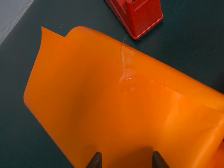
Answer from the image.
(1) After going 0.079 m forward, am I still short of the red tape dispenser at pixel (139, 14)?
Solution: Yes.
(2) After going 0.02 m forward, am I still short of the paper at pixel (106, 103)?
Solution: Yes.
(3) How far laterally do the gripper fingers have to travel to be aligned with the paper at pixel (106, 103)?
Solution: Left by 1.8 cm.
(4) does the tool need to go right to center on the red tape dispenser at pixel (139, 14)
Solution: Yes.
